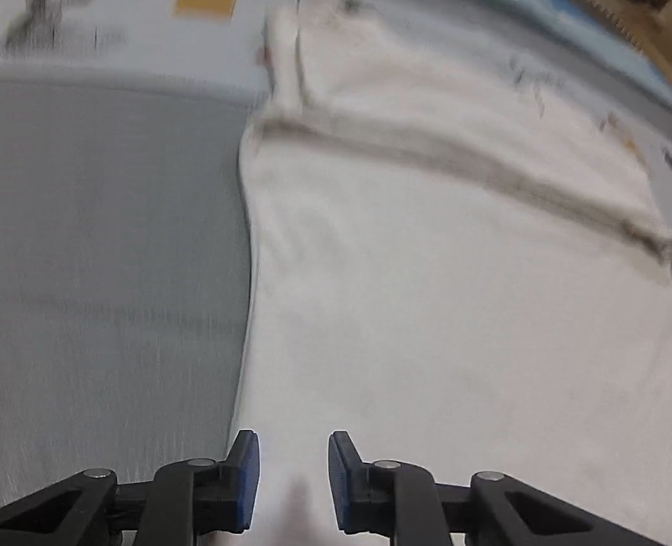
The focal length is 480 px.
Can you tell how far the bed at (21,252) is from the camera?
approx. 21.9 centimeters
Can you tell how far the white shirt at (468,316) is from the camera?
approx. 29.7 centimeters
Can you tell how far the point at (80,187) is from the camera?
approx. 25.3 centimeters
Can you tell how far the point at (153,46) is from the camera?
approx. 34.8 centimeters
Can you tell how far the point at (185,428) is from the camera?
approx. 20.3 centimeters
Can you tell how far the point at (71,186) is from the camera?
approx. 25.1 centimeters
